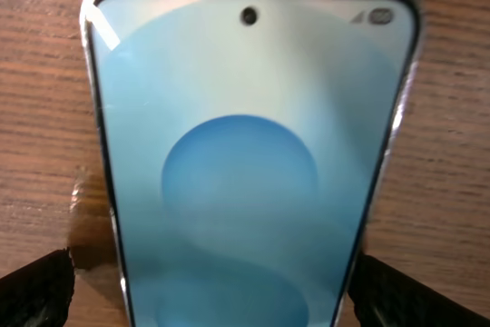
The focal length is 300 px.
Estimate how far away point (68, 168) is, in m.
0.085
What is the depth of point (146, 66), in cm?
6.4
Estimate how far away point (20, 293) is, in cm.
7.0
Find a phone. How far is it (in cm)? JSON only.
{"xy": [249, 90], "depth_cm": 6.5}
